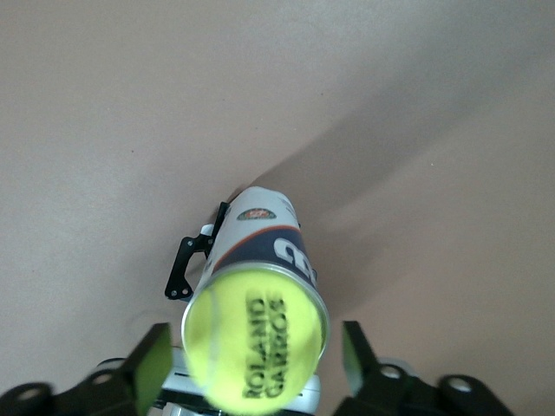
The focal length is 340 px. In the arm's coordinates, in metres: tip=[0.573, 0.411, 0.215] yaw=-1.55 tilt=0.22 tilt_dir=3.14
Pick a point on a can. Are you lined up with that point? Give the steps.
Can: at (264, 235)
Where the gripper would land: (257, 331)
Offset right in the picture ~ 0.003 m
Offset up in the picture ~ 0.037 m
Picture right, in the arm's axes = (cos(yaw), sin(yaw)) = (cos(-1.55), sin(-1.55)) = (0.021, -1.000)
Picture up, in the arm's axes = (-sin(yaw), cos(yaw)) = (1.000, 0.021)
Move = offset right * picture right + offset up * picture up = 0.003 * (0.021, -1.000) + 0.037 * (1.000, 0.021) = (0.037, -0.002) m
New position = tip + move = (0.573, 0.411) + (0.037, -0.002) = (0.610, 0.409) m
Length of the move = sqrt(0.037**2 + (-0.002)**2) = 0.037 m
Lined up (within 0.02 m)? 0.037 >= 0.02, so no
